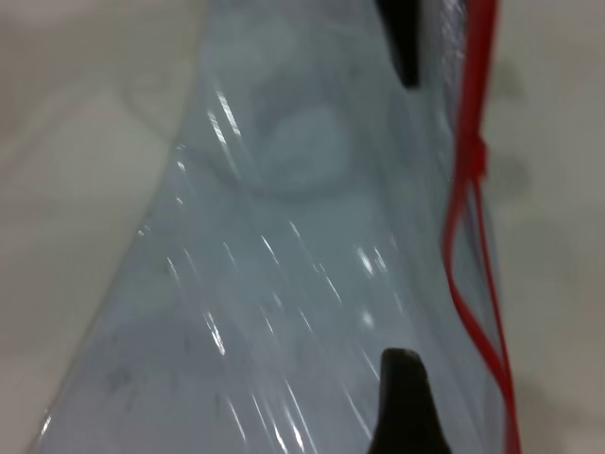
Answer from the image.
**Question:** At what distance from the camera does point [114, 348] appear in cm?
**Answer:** about 31.5 centimeters

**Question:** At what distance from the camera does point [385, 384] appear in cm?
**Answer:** about 10.8 centimeters

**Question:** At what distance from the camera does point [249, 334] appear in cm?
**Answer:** about 31.1 centimeters

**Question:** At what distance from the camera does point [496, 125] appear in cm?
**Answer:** about 33.5 centimeters

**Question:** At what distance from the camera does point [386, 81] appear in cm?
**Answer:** about 34.7 centimeters

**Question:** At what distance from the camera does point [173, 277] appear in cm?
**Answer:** about 32.4 centimeters

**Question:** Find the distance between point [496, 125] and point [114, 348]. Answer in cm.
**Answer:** about 24.9 centimeters

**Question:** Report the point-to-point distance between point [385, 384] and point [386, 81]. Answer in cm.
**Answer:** about 27.0 centimeters

